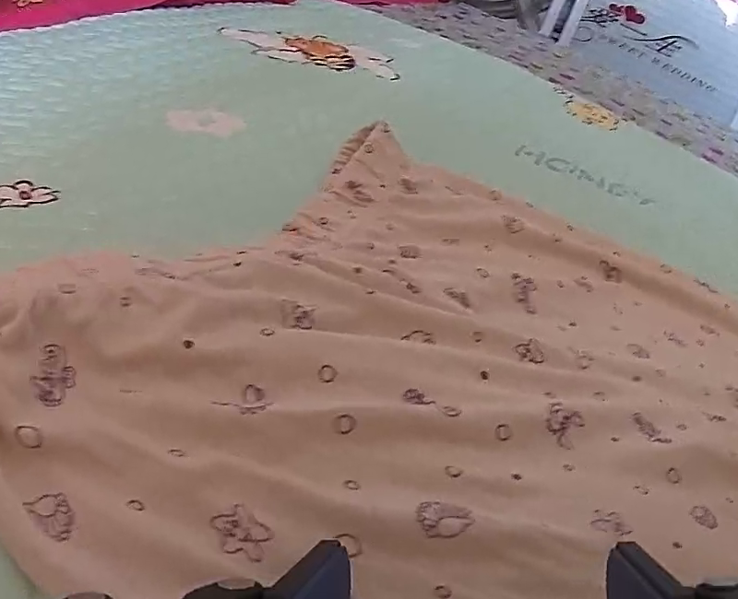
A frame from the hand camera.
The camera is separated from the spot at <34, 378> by 179 millimeters.
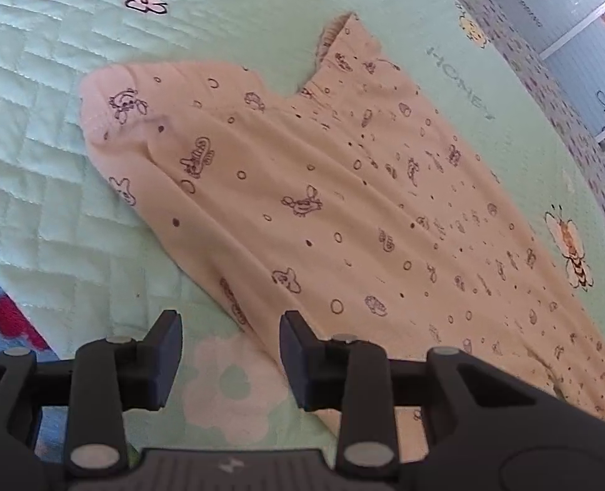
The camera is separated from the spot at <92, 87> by 182 millimeters.
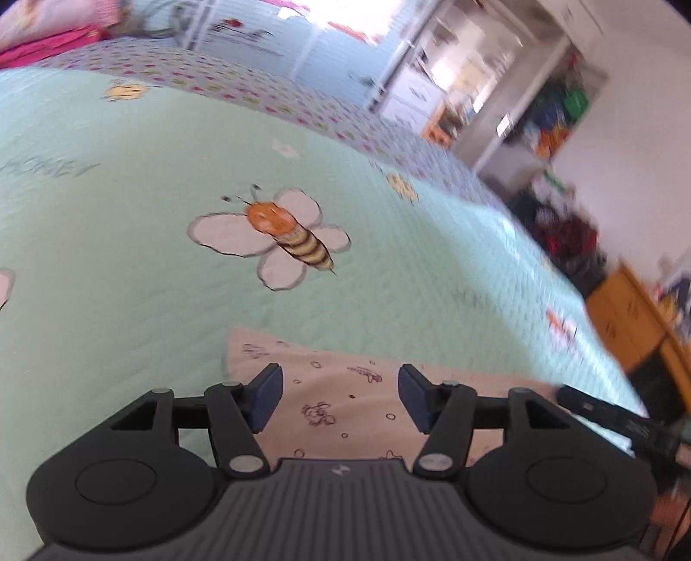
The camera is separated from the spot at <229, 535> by 39 millimeters.
